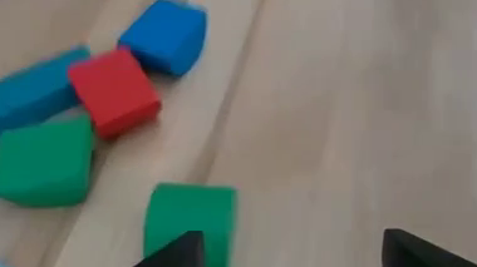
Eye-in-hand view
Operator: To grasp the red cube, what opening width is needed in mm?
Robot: 30 millimeters
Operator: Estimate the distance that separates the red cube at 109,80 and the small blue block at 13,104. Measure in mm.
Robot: 46 millimeters
